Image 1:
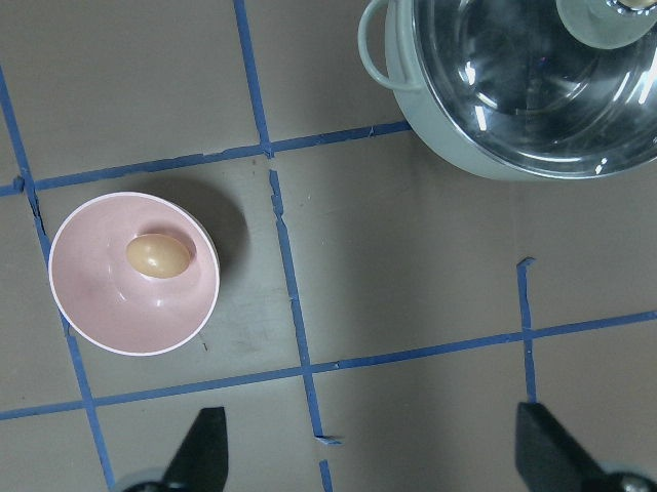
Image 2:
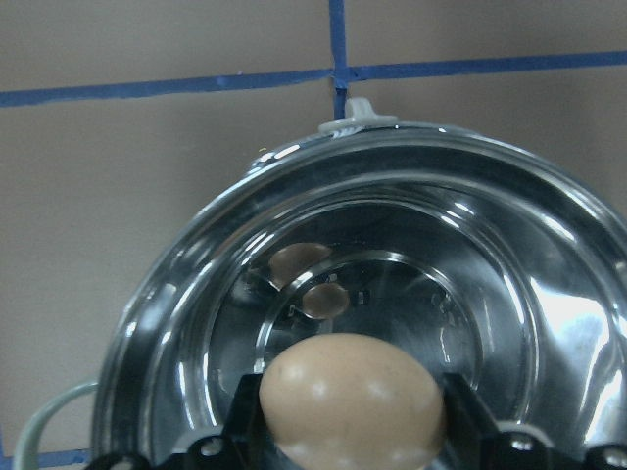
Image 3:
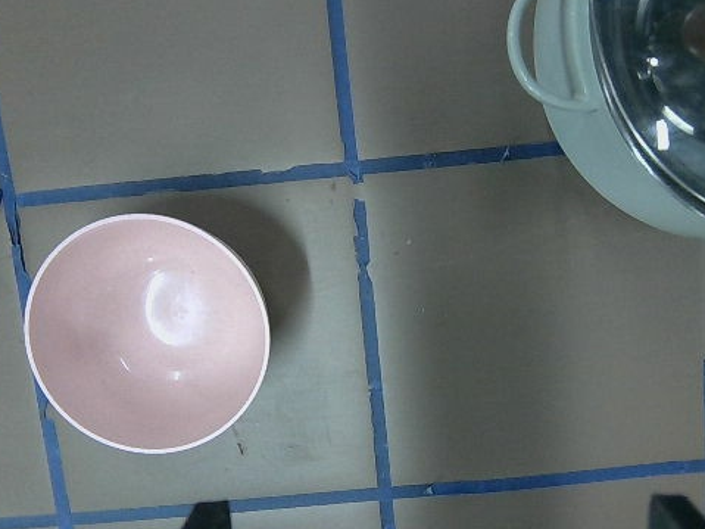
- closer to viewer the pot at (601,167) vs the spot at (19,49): the pot at (601,167)
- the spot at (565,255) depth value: 46.5 cm
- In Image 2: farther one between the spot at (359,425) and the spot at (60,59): the spot at (60,59)
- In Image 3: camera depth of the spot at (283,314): 48.3 cm
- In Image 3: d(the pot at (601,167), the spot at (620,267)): 12.2 cm
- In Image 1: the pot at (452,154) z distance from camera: 37.9 cm
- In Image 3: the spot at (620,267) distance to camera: 46.4 cm
